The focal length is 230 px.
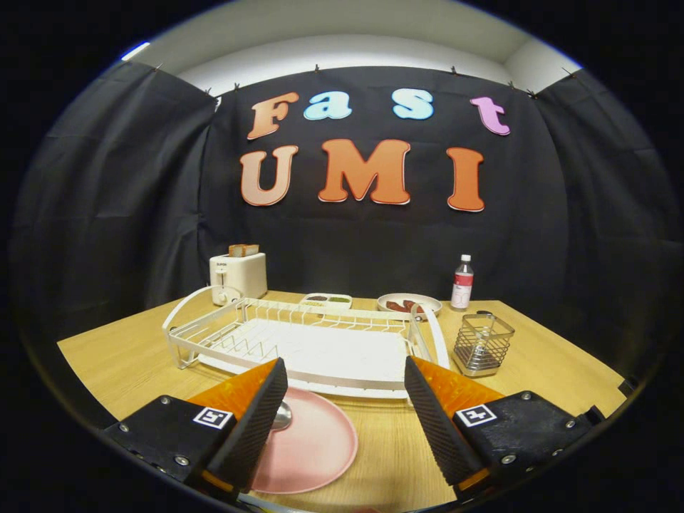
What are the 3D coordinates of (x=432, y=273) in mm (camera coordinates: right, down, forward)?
(333, 68, 808)

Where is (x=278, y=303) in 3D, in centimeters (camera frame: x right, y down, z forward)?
(-13.9, 11.7, 49.2)

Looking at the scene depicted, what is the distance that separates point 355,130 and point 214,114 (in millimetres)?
881

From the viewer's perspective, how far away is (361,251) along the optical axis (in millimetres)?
851

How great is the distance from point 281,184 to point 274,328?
2.197ft

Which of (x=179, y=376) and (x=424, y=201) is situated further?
(x=424, y=201)

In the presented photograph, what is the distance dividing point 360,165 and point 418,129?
312 mm

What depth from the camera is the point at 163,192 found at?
770mm

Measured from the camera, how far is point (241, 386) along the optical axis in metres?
0.097

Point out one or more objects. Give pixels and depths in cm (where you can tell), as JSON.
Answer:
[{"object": "white toaster", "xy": [239, 276], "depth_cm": 60.7}, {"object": "pink plate", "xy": [313, 445]}, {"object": "small divided dish", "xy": [326, 300], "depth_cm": 72.7}, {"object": "bottle", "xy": [462, 283], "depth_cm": 62.8}, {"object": "white dish rack", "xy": [309, 343], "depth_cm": 42.4}, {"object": "square wire basket", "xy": [482, 345]}]

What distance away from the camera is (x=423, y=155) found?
2.576ft

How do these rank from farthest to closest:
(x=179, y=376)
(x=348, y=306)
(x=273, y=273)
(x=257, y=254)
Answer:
(x=273, y=273), (x=257, y=254), (x=348, y=306), (x=179, y=376)

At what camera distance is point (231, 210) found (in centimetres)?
95.0

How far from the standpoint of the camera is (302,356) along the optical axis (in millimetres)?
368

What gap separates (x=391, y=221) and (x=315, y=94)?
0.806 m

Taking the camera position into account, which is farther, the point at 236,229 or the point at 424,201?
the point at 236,229

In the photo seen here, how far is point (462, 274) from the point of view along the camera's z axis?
63.1 cm

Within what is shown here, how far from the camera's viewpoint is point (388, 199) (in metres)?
0.821
